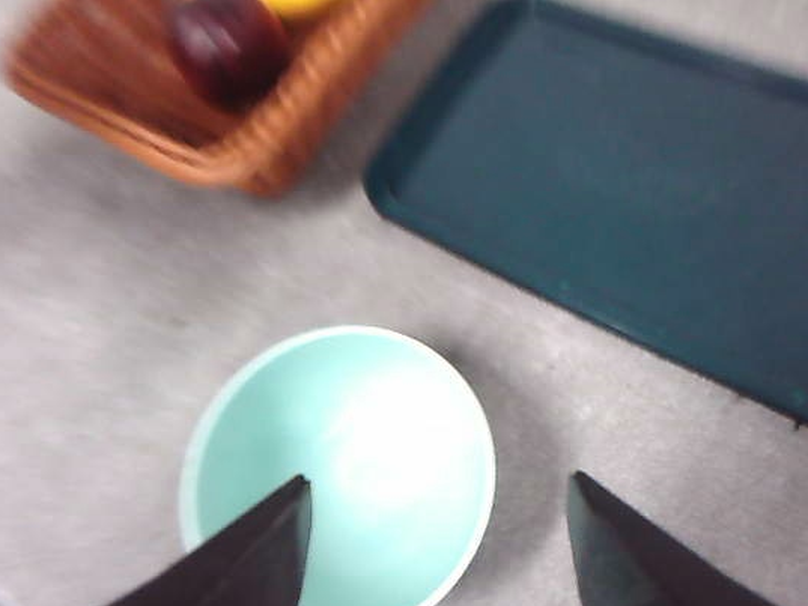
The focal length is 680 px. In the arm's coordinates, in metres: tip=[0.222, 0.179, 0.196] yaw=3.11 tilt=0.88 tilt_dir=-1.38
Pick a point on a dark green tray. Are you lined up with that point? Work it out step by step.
Dark green tray: at (652, 199)
Spot straight below the gripper: (546, 603)
Error right in the picture: about 0.064 m
Error up in the picture: about 0.182 m
Picture right, in the arm's axes = (cos(yaw), sin(yaw)) = (cos(3.11), sin(3.11)) = (-1.000, 0.032)
Picture up, in the arm's axes = (-sin(yaw), cos(yaw)) = (-0.032, -1.000)
Move = error right * picture right + error up * picture up = 0.064 * (-1.000, 0.032) + 0.182 * (-0.032, -1.000) = (-0.070, -0.180) m
Goal = tip + move = (0.222, 0.179) + (-0.070, -0.180) = (0.152, -0.001) m
Distance to move = sqrt((-0.070)^2 + (-0.180)^2) = 0.193 m
Lined up (within 0.02 m)? 0.193 >= 0.02, so no
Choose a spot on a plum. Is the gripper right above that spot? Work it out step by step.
Plum: at (226, 42)
Spot straight below the gripper: (546, 603)
Error right in the picture: about -0.139 m
Error up in the picture: about 0.266 m
Picture right, in the arm's axes = (cos(yaw), sin(yaw)) = (cos(3.11), sin(3.11)) = (-1.000, 0.032)
Picture up, in the arm's axes = (-sin(yaw), cos(yaw)) = (-0.032, -1.000)
Move = error right * picture right + error up * picture up = -0.139 * (-1.000, 0.032) + 0.266 * (-0.032, -1.000) = (0.130, -0.270) m
Goal = tip + move = (0.222, 0.179) + (0.130, -0.270) = (0.352, -0.091) m
Distance to move = sqrt(0.130^2 + (-0.270)^2) = 0.300 m
Lined up (within 0.02 m)? 0.300 >= 0.02, so no
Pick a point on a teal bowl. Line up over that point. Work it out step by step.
Teal bowl: at (340, 477)
Spot straight below the gripper: (546, 603)
Error right in the picture: about -0.088 m
Error up in the picture: about 0.053 m
Picture right, in the arm's axes = (cos(yaw), sin(yaw)) = (cos(3.11), sin(3.11)) = (-1.000, 0.032)
Picture up, in the arm's axes = (-sin(yaw), cos(yaw)) = (-0.032, -1.000)
Move = error right * picture right + error up * picture up = -0.088 * (-1.000, 0.032) + 0.053 * (-0.032, -1.000) = (0.086, -0.056) m
Goal = tip + move = (0.222, 0.179) + (0.086, -0.056) = (0.308, 0.123) m
Distance to move = sqrt(0.086^2 + (-0.056)^2) = 0.103 m
Already lined up (within 0.02 m)? 0.103 >= 0.02, so no
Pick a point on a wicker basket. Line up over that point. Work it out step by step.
Wicker basket: at (279, 137)
Spot straight below the gripper: (546, 603)
Error right in the picture: about -0.104 m
Error up in the picture: about 0.200 m
Picture right, in the arm's axes = (cos(yaw), sin(yaw)) = (cos(3.11), sin(3.11)) = (-1.000, 0.032)
Picture up, in the arm's axes = (-sin(yaw), cos(yaw)) = (-0.032, -1.000)
Move = error right * picture right + error up * picture up = -0.104 * (-1.000, 0.032) + 0.200 * (-0.032, -1.000) = (0.098, -0.203) m
Goal = tip + move = (0.222, 0.179) + (0.098, -0.203) = (0.320, -0.024) m
Distance to move = sqrt(0.098^2 + (-0.203)^2) = 0.225 m
Already lined up (within 0.02 m)? 0.225 >= 0.02, so no
